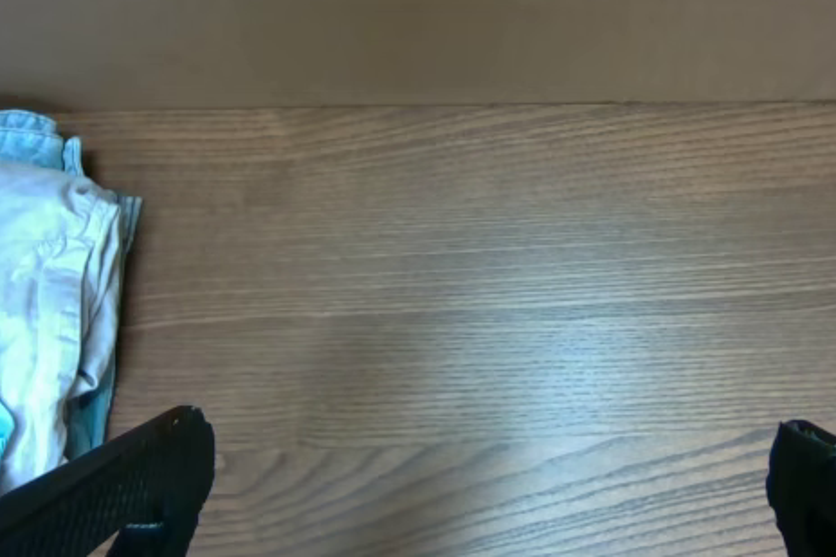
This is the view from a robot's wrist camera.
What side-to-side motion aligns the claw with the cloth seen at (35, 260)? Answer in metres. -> 0.26 to the left
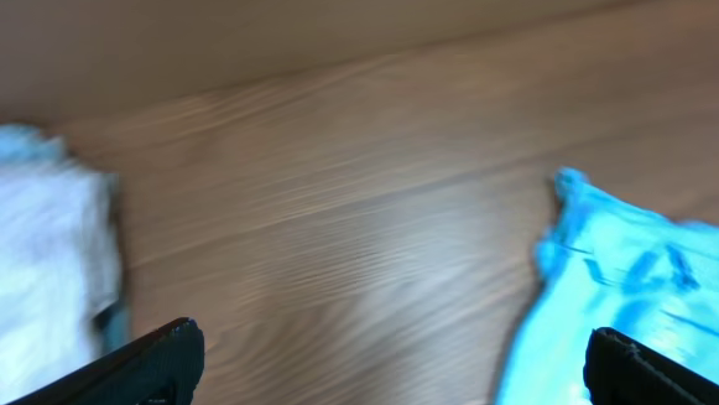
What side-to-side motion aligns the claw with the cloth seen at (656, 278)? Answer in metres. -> 0.26 to the right
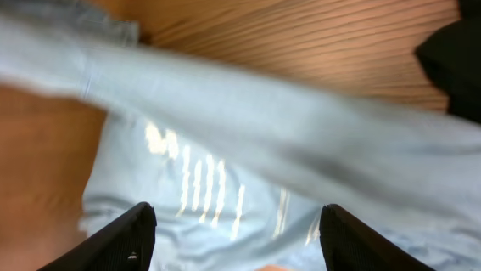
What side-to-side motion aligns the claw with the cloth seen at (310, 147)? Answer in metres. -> 0.09 to the right
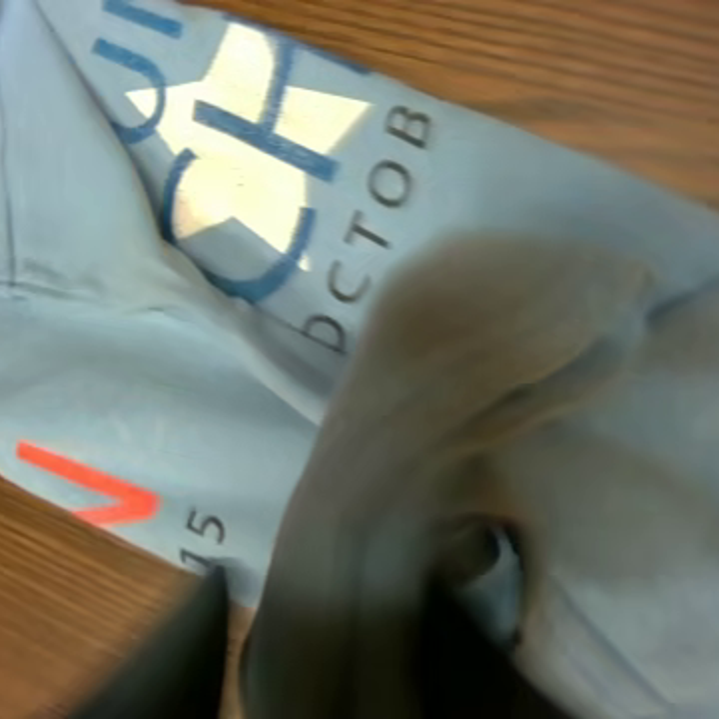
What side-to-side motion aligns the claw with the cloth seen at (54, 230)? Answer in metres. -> 0.09 to the left
